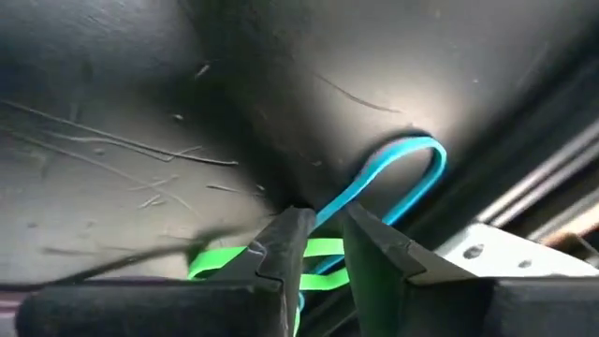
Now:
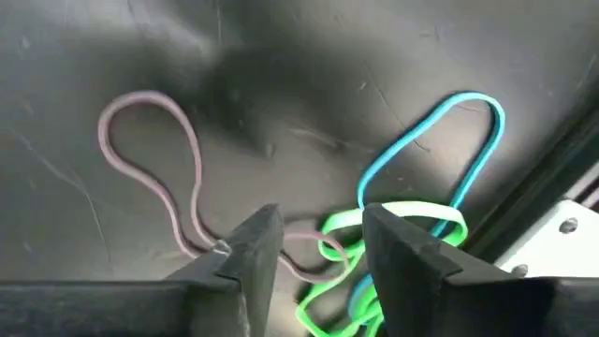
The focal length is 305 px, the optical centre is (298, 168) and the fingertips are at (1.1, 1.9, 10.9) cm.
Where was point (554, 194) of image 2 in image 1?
[464, 218]
